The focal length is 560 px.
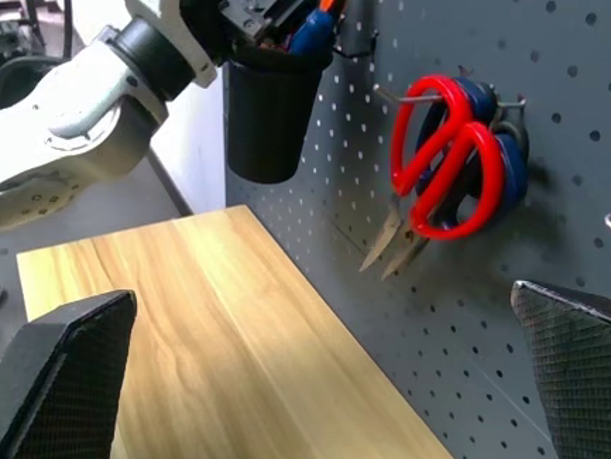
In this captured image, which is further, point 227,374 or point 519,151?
point 227,374

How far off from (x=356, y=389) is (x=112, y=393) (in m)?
0.42

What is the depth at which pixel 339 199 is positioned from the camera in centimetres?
53.4

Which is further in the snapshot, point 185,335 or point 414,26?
point 185,335

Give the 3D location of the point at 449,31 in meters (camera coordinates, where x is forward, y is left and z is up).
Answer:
(0.353, -0.088, 0.121)

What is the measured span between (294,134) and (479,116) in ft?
0.56

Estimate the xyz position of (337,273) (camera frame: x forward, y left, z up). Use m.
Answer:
(0.579, -0.033, -0.046)

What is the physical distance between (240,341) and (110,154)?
28.0 cm

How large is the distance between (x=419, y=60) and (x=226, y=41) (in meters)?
0.14

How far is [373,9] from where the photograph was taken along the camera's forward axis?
414mm

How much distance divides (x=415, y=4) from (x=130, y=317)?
0.34 meters

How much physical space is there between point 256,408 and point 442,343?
165 mm

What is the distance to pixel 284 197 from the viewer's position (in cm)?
65.6

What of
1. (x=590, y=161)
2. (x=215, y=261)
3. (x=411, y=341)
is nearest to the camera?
(x=590, y=161)

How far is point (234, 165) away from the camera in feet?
1.58

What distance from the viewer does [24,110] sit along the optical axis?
0.965 ft

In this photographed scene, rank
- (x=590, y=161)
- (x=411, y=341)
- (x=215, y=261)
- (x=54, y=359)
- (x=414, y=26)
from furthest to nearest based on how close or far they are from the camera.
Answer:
1. (x=215, y=261)
2. (x=411, y=341)
3. (x=414, y=26)
4. (x=590, y=161)
5. (x=54, y=359)

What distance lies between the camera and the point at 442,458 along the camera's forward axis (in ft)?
1.41

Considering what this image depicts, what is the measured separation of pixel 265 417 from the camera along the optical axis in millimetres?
458

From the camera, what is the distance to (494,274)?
1.198ft

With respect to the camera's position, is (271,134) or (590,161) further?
(271,134)

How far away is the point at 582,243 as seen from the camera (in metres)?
0.30

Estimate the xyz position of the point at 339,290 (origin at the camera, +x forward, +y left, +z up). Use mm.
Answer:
(584, -35, -64)
